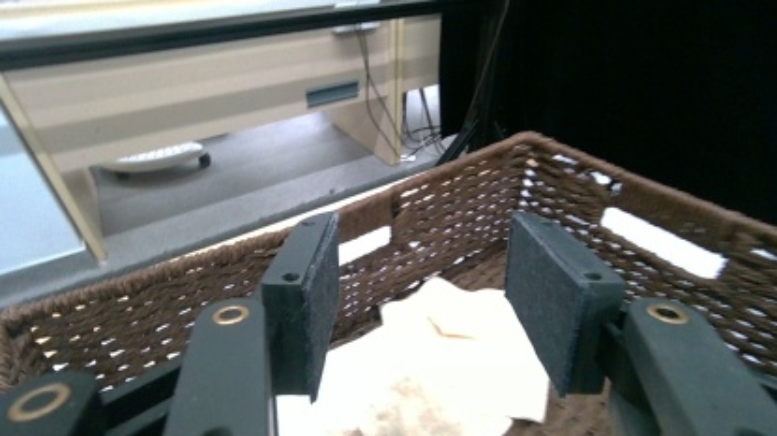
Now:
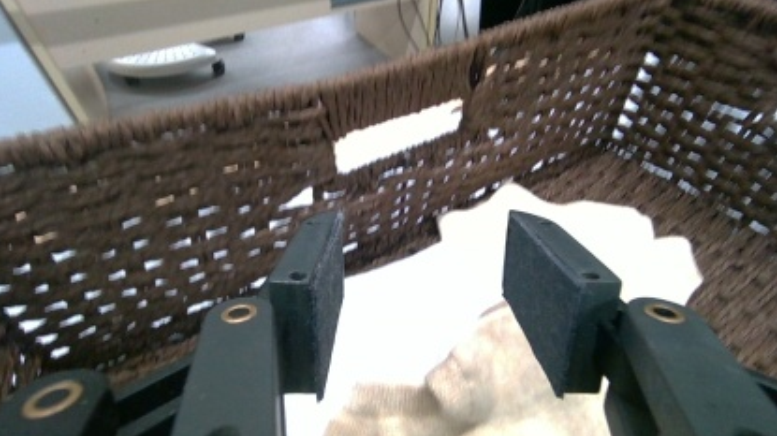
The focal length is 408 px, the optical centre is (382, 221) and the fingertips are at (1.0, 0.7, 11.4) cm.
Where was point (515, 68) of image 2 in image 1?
[424, 201]
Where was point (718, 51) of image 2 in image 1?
[562, 181]
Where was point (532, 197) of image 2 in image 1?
[452, 286]
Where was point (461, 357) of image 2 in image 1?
[377, 405]
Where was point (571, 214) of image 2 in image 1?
[478, 299]
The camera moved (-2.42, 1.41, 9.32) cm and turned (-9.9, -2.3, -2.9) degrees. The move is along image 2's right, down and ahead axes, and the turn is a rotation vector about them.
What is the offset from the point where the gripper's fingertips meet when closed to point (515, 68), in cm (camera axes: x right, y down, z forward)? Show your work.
In image 1: (424, 201)
Lens distortion: small
With the camera's turn undone = (424, 201) rotated by (9.9, 2.3, 2.9) degrees = (445, 131)
Disparity in x = 445 - 515 = -70 px
Pixels from centre = 445 - 382 = 63 px
Depth = (focal length * move right - pixels from centre * move ahead) / disparity = (408 * (-2.42) - 63 * 9.32) / (-70) = (-987.36 - 587.16) / (-70) = -1574.52 / (-70) = 22.5 cm
Right of the camera = (x - centre x) * depth / focal length = (515 - 382) * 22.5 / 408 = 7.3 cm
Down from the camera = (y - centre y) * depth / focal length = (68 - 221) * 22.5 / 408 = -8.4 cm
From the fingertips = (right, down, depth) - fingertips = (7.3, -8.4, 22.5) - (1.0, 0.7, 11.4) = (6.3, -9.1, 11.1) cm
Between the fingers? no
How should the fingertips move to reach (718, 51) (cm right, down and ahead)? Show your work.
In image 1: (562, 181)
Lens distortion: small
With the camera's turn undone = (562, 181) rotated by (9.9, 2.3, 2.9) degrees = (592, 117)
Disparity in x = 592 - 718 = -126 px
Pixels from centre = 592 - 382 = 210 px
Depth = (focal length * move right - pixels from centre * move ahead) / disparity = (408 * (-2.42) - 210 * 9.32) / (-126) = (-987.36 - 1957.2) / (-126) = -2944.56 / (-126) = 23.4 cm
Right of the camera ~ 19.5 cm
Down from the camera ~ -9.8 cm
From the fingertips = (right, down, depth) - fingertips = (19.5, -9.8, 23.4) - (1.0, 0.7, 11.4) = (18.5, -10.5, 12.0) cm
Between the fingers? no
